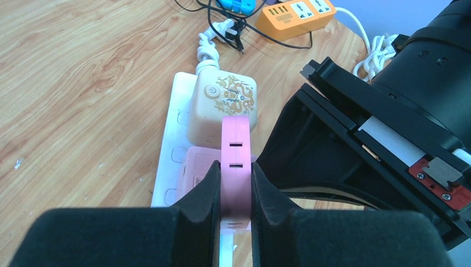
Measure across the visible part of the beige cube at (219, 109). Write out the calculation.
Physical size ≈ 5.8 cm
Edges: (190, 106), (256, 113)
Size in pixels = √((256 - 190)² + (113 - 106)²) = 66 px
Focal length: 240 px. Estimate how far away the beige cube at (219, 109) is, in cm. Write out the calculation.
Distance from the camera = focal length · physical size / size in pixels = 240 · 5.8 / 66 = 21.1 cm
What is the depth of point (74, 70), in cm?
26.8
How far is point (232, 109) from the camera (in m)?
0.21
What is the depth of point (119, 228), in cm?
3.3
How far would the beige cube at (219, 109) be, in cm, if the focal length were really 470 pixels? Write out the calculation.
Distance from the camera = focal length · physical size / size in pixels = 470 · 5.8 / 66 = 41.3 cm
